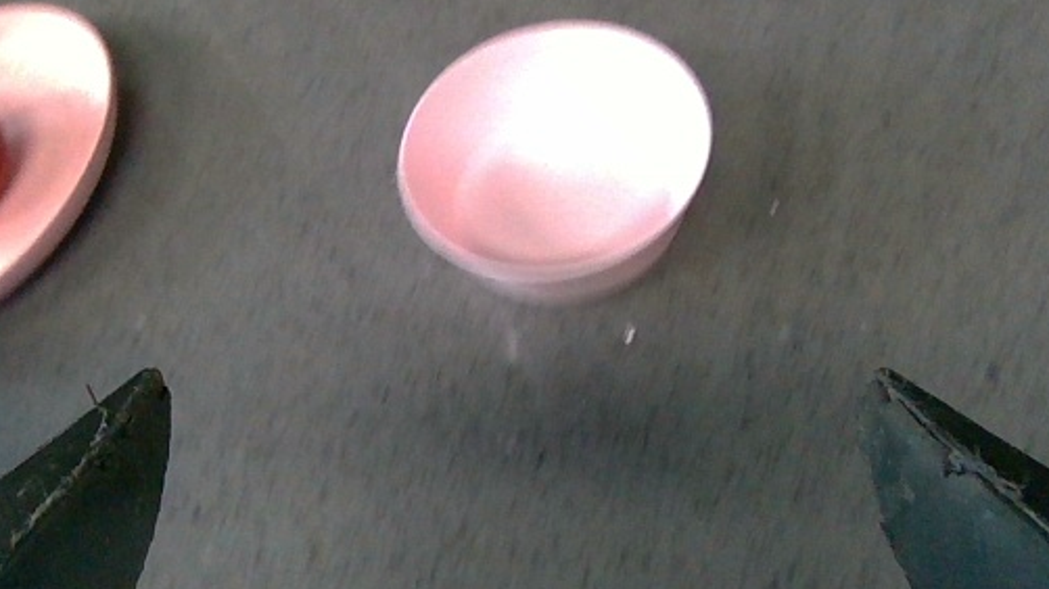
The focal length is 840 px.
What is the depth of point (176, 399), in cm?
34.6
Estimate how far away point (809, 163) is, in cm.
33.7
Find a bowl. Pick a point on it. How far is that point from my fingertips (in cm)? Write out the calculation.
Where the fingertips would meet: pixel (511, 393), depth ≈ 10.0 cm
Bowl: pixel (554, 153), depth ≈ 37.0 cm
Forward = object depth - fingertip depth = 37.0 - 10.0 = 27.0 cm
Right of the fingertips ≈ 4.0 cm
Down from the fingertips ≈ -4.6 cm
Distance = sqrt(forward^2 + right^2 + down^2) = sqrt(27.0^2 + 4.0^2 + (-4.6)^2) = 27.7 cm
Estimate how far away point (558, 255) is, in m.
0.339
